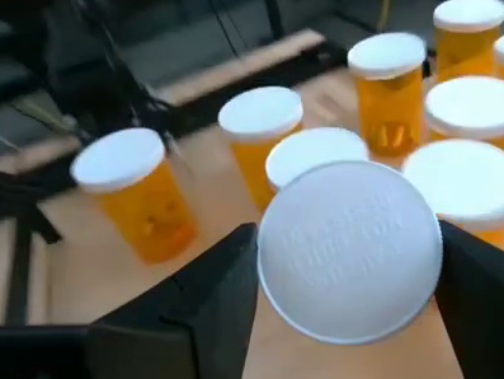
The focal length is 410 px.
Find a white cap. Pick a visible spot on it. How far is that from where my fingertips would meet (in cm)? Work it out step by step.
Where the fingertips would meet: pixel (349, 238), depth ≈ 10.9 cm
White cap: pixel (349, 237), depth ≈ 10.1 cm
Forward = object depth − fingertip depth = 10.1 − 10.9 = -0.8 cm
Right of the fingertips ≈ -0.1 cm
Down from the fingertips ≈ -0.2 cm
Distance = √(forward² + right² + down²) = √((-0.8)² + (-0.1)² + (-0.2)²) = 0.8 cm
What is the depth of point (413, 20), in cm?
291.5
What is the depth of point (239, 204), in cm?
26.0
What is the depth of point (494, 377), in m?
0.074
